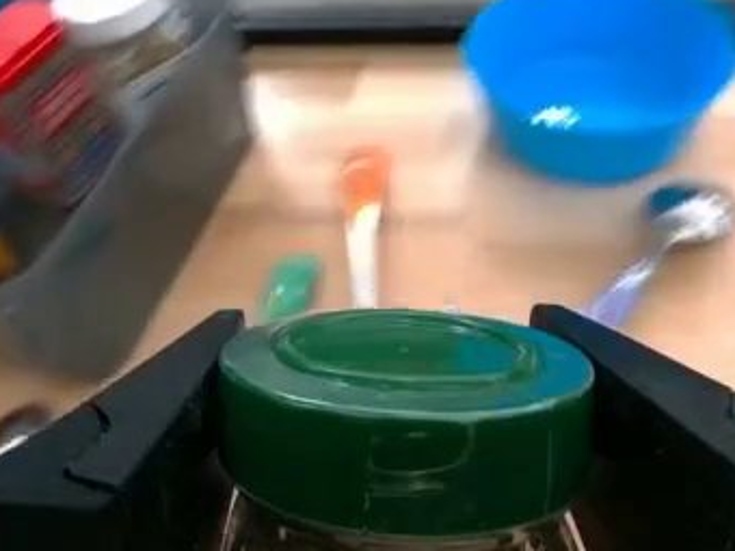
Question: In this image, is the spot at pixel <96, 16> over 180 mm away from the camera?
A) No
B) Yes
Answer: B)

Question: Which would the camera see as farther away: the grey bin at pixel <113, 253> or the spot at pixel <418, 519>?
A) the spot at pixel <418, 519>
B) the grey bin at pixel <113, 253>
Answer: B)

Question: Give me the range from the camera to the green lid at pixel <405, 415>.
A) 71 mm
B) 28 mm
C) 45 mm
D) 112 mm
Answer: A)

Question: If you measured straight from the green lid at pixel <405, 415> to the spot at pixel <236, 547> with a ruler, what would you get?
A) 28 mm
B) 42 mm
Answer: A)

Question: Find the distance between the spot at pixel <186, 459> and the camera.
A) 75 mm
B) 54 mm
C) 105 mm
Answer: A)

